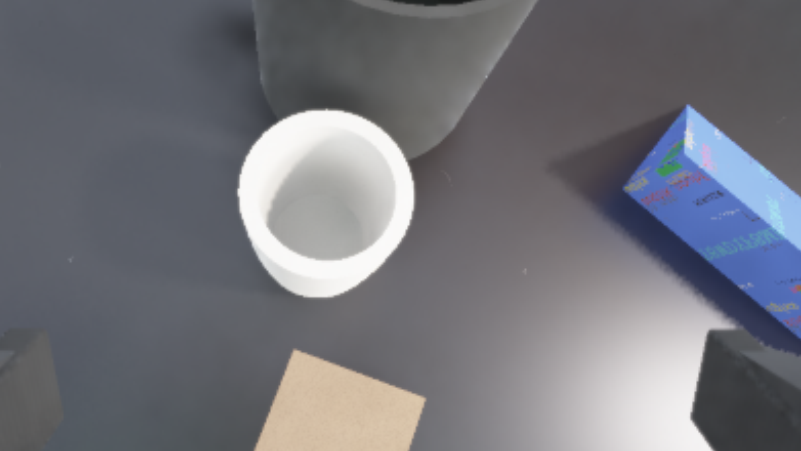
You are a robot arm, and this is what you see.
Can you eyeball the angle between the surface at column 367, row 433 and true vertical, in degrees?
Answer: 79
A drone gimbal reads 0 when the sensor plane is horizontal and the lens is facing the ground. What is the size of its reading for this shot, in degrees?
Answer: 16
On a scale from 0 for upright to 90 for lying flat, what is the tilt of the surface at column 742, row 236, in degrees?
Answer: 0
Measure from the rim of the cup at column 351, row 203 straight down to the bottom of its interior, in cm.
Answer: 6.6
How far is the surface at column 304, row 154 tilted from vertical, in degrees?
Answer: 1
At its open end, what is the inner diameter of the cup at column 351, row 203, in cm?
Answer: 3.9
